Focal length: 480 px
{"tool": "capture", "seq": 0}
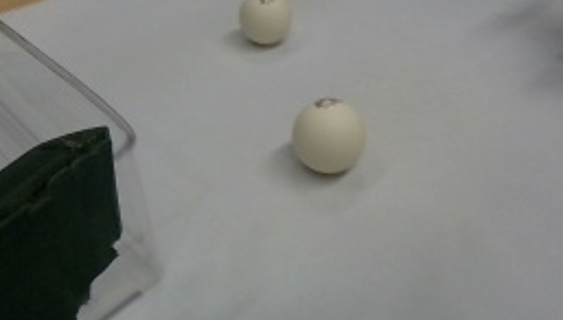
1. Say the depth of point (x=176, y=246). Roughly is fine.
9 in.
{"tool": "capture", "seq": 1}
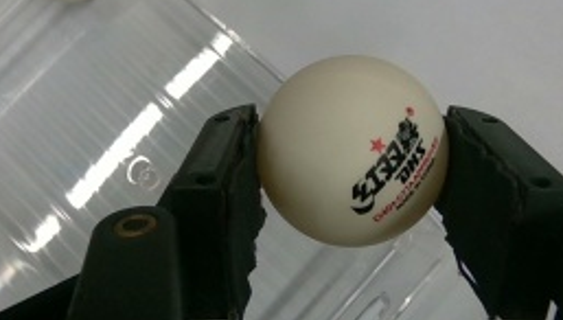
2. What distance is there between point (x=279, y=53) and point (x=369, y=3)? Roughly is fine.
2 in.
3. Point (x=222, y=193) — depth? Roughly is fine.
3 in.
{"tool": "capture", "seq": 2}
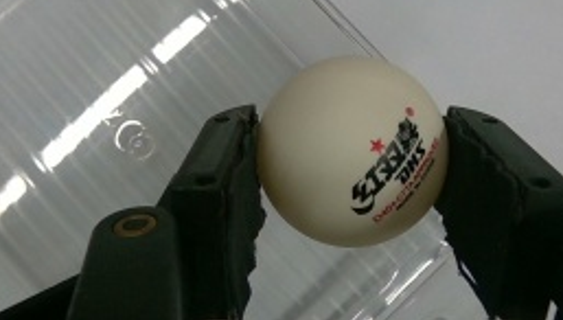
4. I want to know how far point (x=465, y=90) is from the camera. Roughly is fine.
8 in.
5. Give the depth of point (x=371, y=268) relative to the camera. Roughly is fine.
8 in.
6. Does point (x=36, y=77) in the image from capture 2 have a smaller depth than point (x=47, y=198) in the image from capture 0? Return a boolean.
False
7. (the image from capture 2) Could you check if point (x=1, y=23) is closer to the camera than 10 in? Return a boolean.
True
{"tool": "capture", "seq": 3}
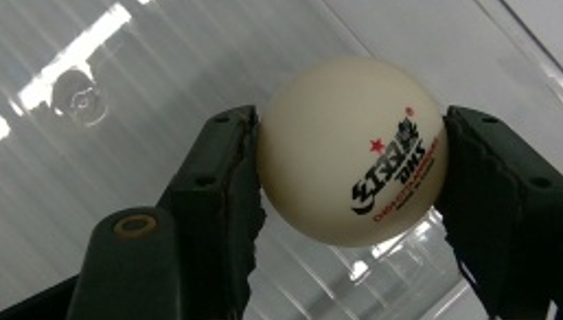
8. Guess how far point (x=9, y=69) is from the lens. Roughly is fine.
6 in.
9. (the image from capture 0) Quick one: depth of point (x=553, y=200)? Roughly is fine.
10 in.
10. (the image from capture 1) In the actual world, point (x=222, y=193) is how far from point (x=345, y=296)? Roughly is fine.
8 in.
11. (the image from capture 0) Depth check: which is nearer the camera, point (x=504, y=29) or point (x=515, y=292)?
Point (x=515, y=292).
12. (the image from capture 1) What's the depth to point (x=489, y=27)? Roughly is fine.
10 in.
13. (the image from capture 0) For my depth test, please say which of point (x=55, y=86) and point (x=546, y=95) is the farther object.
Point (x=546, y=95).
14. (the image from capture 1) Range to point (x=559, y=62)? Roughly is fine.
10 in.
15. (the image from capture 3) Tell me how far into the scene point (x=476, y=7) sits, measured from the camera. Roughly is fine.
6 in.
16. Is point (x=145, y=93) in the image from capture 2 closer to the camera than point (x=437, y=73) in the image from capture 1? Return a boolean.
True
